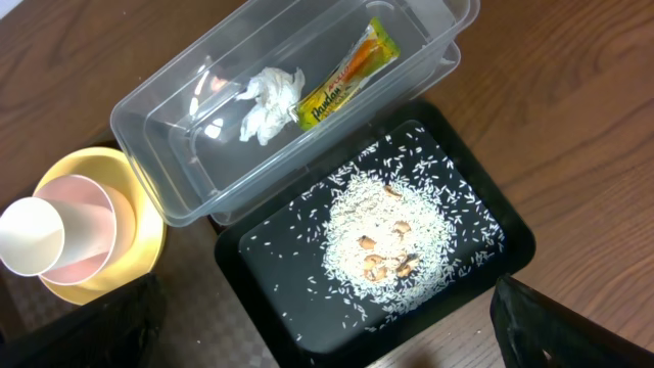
| pixel <462, 52> depth value | 35.4 centimeters |
| pixel <83, 123> camera depth | 42.7 centimeters |
| Euclidean distance pixel <440, 132> to pixel <462, 52> | 9.1 centimeters |
